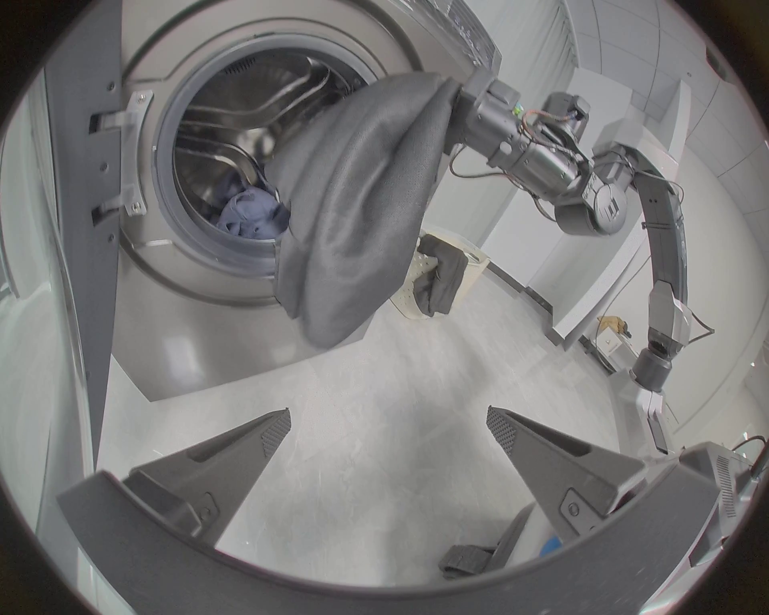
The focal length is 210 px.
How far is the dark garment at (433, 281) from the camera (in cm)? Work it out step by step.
True size ≈ 26.6 cm
Endpoints: (423, 313), (447, 243)
Size in the image = √((447 − 423)² + (313 − 243)²) = 74 px
Depth = focal length × true size ÷ size in the image = 210 × 26.6 ÷ 74 = 75.5 cm
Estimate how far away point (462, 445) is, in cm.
50.4
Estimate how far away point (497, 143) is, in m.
0.145
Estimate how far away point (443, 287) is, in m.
0.705
